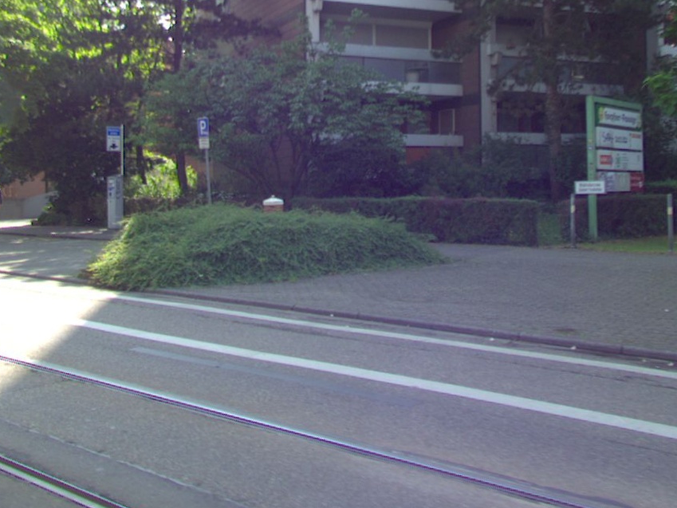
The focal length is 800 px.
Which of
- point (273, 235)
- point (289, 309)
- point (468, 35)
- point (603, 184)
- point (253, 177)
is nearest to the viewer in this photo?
point (289, 309)

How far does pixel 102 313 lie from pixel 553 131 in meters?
18.1

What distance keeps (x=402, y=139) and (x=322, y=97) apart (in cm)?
307

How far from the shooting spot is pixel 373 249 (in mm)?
11946

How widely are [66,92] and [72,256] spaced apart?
8.84 metres

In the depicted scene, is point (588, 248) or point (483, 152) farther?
point (483, 152)

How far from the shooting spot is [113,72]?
23.0m

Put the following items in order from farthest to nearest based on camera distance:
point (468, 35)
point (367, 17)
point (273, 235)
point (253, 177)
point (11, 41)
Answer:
point (253, 177), point (468, 35), point (367, 17), point (11, 41), point (273, 235)

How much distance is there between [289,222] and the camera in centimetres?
1278

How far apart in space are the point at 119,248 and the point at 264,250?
7.55 m

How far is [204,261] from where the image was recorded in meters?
11.4

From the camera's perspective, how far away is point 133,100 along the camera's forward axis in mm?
27402

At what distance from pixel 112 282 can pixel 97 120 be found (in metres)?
15.2

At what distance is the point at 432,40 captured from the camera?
79.1 feet

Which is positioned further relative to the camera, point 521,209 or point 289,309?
point 521,209

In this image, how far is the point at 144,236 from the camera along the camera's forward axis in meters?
20.7

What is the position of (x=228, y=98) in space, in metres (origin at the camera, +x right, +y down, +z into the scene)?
(-2.89, -3.96, 20.50)

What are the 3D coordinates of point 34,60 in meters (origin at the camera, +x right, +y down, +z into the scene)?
(-9.32, -5.74, 23.39)

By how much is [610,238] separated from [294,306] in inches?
317

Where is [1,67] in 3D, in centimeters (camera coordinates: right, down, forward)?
(-873, -465, 1970)

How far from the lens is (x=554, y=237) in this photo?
16.2 metres

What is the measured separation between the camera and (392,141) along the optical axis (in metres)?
21.4

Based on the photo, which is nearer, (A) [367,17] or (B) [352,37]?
(B) [352,37]
